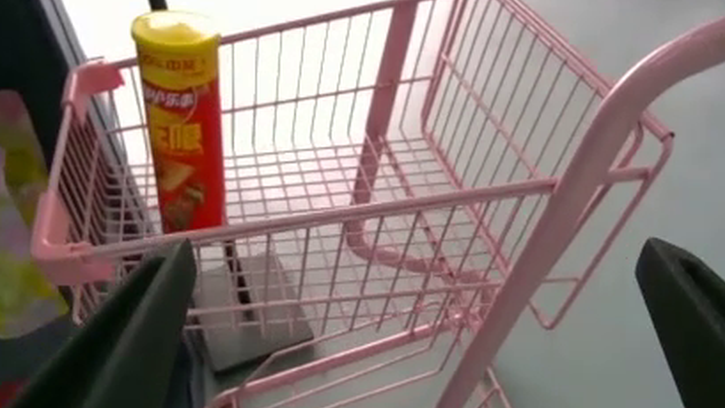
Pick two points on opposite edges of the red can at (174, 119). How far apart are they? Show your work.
True size ≈ 6.2 cm
Edges: (147, 124), (221, 113)
Size in the image = √((221 − 147)² + (124 − 113)²) = 75 px
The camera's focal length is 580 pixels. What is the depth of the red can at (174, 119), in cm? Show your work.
Distance from the camera = focal length × true size ÷ size in the image = 580 × 6.2 ÷ 75 = 47.9 cm
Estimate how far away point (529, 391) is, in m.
1.175
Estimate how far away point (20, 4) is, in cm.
56.7
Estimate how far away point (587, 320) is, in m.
1.284
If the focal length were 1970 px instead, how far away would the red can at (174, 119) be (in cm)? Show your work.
Distance from the camera = focal length × true size ÷ size in the image = 1970 × 6.2 ÷ 75 = 162.9 cm
